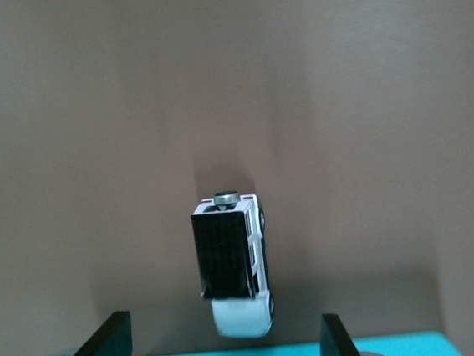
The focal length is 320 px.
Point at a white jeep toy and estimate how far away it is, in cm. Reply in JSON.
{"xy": [228, 221], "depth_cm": 19.7}
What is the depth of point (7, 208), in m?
0.28
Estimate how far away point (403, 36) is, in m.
0.21
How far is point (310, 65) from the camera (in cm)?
22.6
